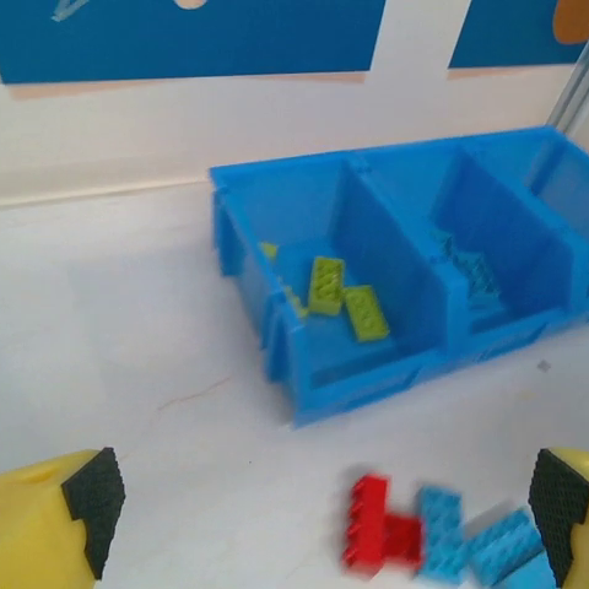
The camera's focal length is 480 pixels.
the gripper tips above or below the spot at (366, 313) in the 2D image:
Below
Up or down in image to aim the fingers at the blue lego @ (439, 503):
Down
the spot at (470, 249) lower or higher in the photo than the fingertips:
Higher
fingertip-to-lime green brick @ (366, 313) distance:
40.1 cm
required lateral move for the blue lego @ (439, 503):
Right
